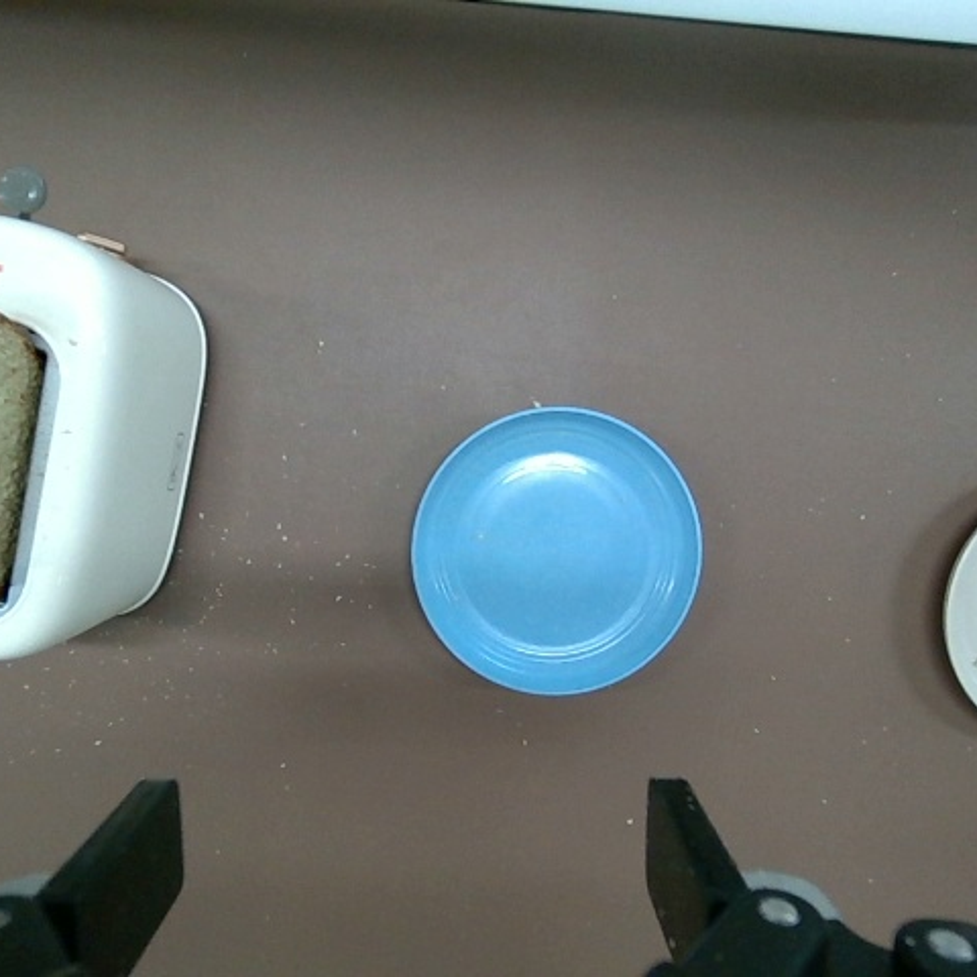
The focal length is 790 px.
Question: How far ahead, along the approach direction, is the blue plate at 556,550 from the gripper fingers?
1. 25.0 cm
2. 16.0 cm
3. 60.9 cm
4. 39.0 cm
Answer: 4

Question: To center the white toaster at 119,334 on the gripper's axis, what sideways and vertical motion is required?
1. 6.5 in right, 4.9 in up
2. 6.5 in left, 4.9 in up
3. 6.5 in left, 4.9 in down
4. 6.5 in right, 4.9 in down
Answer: 2

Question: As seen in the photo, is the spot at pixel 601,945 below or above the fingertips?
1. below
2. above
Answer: 1

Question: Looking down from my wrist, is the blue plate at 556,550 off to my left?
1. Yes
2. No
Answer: 2

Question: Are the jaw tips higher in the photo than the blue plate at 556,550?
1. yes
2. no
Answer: 2

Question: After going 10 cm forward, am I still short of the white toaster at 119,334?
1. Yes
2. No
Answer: 1

